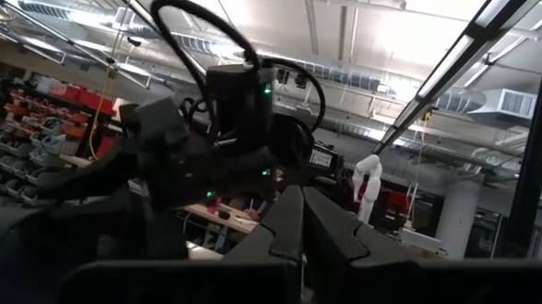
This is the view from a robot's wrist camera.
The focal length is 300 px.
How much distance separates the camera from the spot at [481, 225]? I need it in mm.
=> Approximately 4442 mm.
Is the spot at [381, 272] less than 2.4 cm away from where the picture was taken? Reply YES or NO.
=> NO.
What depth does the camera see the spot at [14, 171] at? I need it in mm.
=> It's roughly 2781 mm from the lens.
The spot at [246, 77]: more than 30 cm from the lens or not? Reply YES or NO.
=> NO.
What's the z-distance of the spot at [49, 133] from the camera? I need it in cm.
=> It's about 272.3 cm away.
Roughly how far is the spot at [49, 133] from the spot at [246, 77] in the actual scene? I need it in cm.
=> About 319.5 cm.
